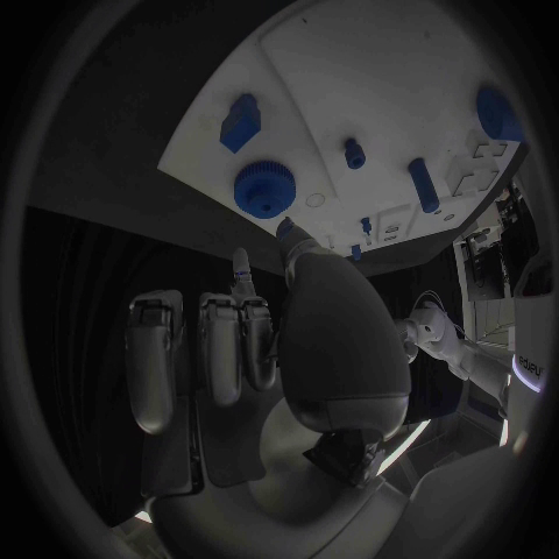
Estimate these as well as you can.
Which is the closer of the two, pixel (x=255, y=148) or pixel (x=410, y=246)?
pixel (x=255, y=148)
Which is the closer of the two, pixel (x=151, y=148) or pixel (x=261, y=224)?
pixel (x=151, y=148)
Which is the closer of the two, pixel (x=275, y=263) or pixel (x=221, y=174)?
pixel (x=221, y=174)
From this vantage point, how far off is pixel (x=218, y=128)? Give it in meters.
about 0.085 metres
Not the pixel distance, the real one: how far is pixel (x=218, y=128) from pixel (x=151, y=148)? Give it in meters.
about 0.062 metres
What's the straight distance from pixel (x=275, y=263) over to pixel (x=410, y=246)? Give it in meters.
about 0.372 metres
